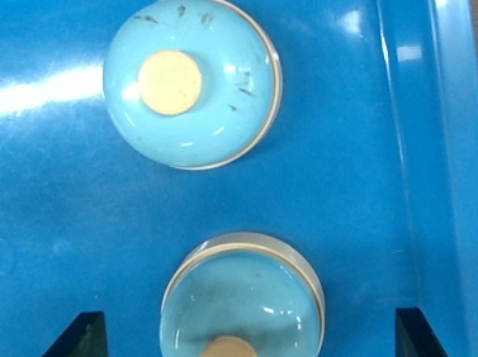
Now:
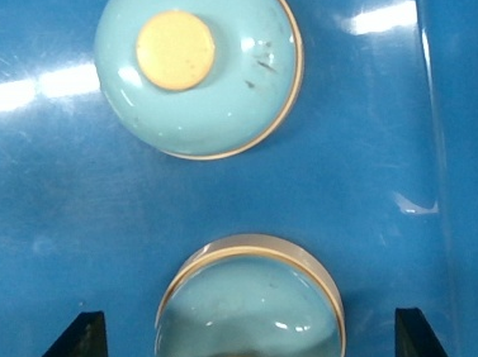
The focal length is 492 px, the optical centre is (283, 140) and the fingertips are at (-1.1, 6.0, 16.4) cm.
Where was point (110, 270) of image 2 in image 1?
[121, 266]
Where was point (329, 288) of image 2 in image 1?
[308, 276]
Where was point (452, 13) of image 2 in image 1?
[404, 36]
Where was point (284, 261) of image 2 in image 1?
[269, 254]
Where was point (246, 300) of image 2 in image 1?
[236, 289]
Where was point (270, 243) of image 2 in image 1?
[257, 240]
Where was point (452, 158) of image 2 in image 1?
[409, 160]
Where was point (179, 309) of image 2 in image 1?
[180, 298]
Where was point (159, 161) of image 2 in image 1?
[160, 171]
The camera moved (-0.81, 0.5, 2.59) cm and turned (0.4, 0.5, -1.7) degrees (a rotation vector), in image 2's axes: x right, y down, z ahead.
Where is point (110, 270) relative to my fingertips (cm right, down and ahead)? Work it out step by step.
Match in image 1: (121, 266)
Lens distortion: small
Corrected for the turn = (121, 266) rotated by (-0.4, -0.5, 1.7) degrees = (112, 265)
Parallax in y = 265 - 270 = -5 px, too small to triangulate
Estimated depth: about 17.6 cm
Right of the camera = (x - centre x) * depth / focal length = (110 - 283) * 17.6 / 492 = -6.2 cm
Down from the camera = (y - centre y) * depth / focal length = (270 - 140) * 17.6 / 492 = 4.7 cm
From the fingertips = (right, down, depth) - fingertips = (-6.2, 4.7, 17.6) - (-1.1, 6.0, 16.4) = (-5.1, -1.3, 1.2) cm
Is that point where the fingertips would close? no
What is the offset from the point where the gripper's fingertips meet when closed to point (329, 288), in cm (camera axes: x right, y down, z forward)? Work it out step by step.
Match in image 1: (308, 276)
Lens distortion: small
Corrected for the turn = (308, 276) rotated by (-0.4, -0.5, 1.7) degrees = (300, 280)
Parallax in x = 300 - 329 = -29 px
Pixels from centre = 300 - 283 = 17 px
Depth = (focal length * move right - pixels from centre * move ahead) / parallax = (492 * (-0.81) - 17 * 2.59) / (-29) = (-398.52 - 44.03) / (-29) = -442.55 / (-29) = 15.3 cm
Right of the camera = (x - centre x) * depth / focal length = (329 - 283) * 15.3 / 492 = 1.4 cm
Down from the camera = (y - centre y) * depth / focal length = (288 - 140) * 15.3 / 492 = 4.6 cm
From the fingertips = (right, down, depth) - fingertips = (1.4, 4.6, 15.3) - (-1.1, 6.0, 16.4) = (2.5, -1.4, -1.1) cm
Is that point where the fingertips would close? maybe
